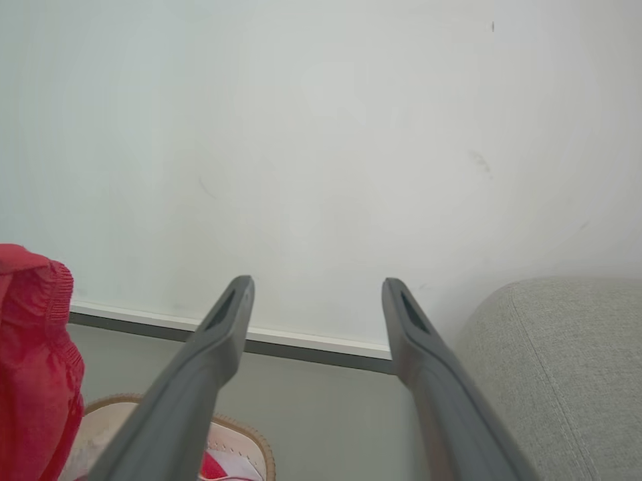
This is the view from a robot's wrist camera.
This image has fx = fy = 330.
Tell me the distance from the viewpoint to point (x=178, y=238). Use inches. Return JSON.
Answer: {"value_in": 24}
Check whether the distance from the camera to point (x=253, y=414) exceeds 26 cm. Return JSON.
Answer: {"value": true}
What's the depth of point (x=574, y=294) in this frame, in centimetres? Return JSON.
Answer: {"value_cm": 33}
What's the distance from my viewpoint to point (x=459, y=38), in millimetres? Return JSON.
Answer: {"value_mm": 407}
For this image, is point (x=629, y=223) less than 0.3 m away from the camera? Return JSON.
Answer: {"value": false}
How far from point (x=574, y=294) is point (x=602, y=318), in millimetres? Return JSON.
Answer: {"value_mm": 45}
